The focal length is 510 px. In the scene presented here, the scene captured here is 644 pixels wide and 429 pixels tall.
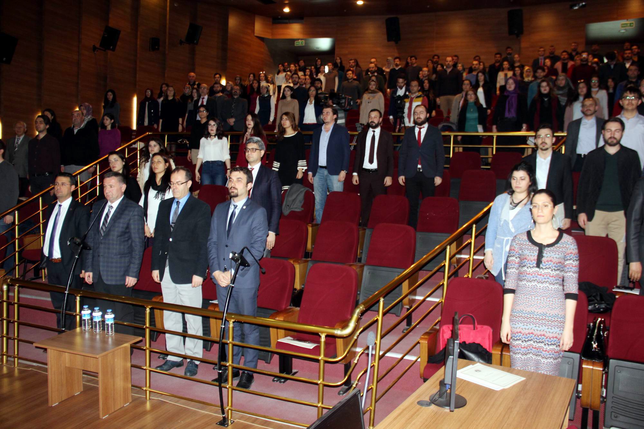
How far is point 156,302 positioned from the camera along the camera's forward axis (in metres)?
3.10

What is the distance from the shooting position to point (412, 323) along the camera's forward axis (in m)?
4.20

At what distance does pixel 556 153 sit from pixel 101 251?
3.72 metres

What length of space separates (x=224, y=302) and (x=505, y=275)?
6.10ft

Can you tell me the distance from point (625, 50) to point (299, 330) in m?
9.92

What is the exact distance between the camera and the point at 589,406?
2.88m

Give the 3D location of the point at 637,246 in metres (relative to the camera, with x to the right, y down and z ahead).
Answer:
(2.14, 0.22, 3.49)

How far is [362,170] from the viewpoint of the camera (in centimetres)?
562

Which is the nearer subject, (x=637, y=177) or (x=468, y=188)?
(x=637, y=177)

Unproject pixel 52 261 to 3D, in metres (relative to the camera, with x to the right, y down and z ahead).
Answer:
(-2.28, 0.40, 4.35)

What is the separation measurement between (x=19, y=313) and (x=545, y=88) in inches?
272

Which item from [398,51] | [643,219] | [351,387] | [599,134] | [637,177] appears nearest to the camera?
[351,387]

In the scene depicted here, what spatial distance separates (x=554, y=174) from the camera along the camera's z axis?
4184 mm

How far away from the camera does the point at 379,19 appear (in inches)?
602

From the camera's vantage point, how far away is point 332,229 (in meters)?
4.85

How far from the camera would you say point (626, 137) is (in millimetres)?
4828

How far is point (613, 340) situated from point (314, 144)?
3532 millimetres

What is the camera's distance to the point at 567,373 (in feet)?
9.53

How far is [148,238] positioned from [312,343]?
8.34 ft

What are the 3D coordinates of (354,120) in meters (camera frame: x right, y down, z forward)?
(0.62, -1.82, 9.92)

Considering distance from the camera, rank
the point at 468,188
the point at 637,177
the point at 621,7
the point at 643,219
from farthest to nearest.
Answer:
the point at 621,7 → the point at 468,188 → the point at 637,177 → the point at 643,219

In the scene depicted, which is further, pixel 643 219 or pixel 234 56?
pixel 234 56

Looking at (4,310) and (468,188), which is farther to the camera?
(468,188)
